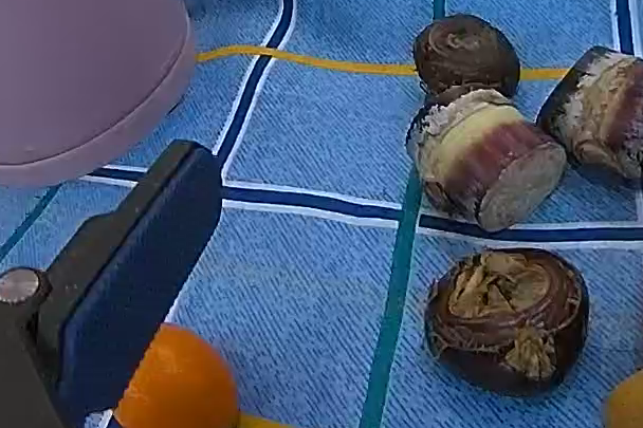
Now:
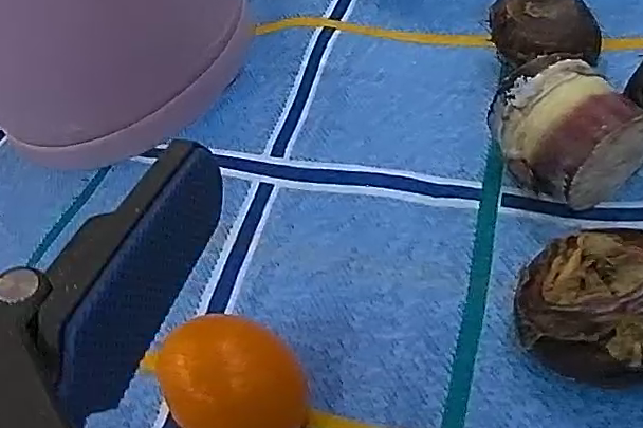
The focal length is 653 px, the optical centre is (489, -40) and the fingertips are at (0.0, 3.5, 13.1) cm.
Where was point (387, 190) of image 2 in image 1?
[315, 210]
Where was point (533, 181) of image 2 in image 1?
[447, 203]
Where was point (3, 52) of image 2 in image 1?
out of view
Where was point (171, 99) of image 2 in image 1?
[119, 121]
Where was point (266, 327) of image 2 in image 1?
[201, 335]
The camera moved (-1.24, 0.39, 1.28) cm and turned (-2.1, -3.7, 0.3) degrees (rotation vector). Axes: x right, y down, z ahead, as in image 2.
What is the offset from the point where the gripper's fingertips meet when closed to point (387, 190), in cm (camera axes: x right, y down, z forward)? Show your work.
Same point in image 1: (315, 210)
Lens distortion: too large to triangulate
Depth ≈ 19.3 cm
Right of the camera ≈ -3.2 cm
Down from the camera ≈ 7.2 cm
Offset = (right, down, depth) - fingertips = (-3.2, 7.2, 19.3) - (0.0, 3.5, 13.1) = (-3.2, 3.7, 6.2) cm
Between the fingers? no
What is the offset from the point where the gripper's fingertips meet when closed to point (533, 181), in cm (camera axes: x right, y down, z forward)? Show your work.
Same point in image 1: (447, 203)
Lens distortion: too large to triangulate
Depth ≈ 17.8 cm
Right of the camera ≈ 1.3 cm
Down from the camera ≈ 6.3 cm
Offset = (right, down, depth) - fingertips = (1.3, 6.3, 17.8) - (0.0, 3.5, 13.1) = (1.3, 2.8, 4.7) cm
Between the fingers? no
